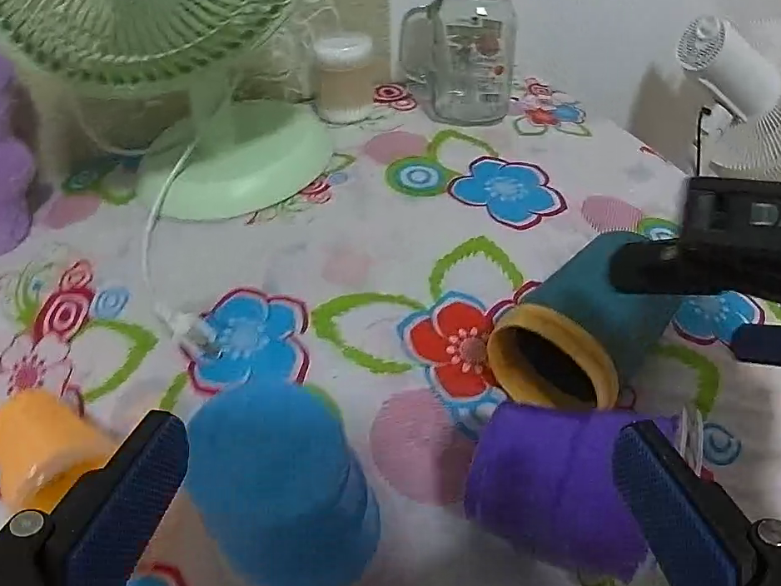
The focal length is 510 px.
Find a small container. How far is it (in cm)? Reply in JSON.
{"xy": [343, 76], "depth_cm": 44.4}
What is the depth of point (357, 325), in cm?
28.6
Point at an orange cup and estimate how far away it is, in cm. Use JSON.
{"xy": [45, 453], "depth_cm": 14.7}
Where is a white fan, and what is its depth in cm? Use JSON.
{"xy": [764, 96], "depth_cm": 56.0}
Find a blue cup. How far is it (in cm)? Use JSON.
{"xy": [277, 491], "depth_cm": 13.5}
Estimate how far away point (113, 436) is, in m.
0.23
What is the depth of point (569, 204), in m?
0.37
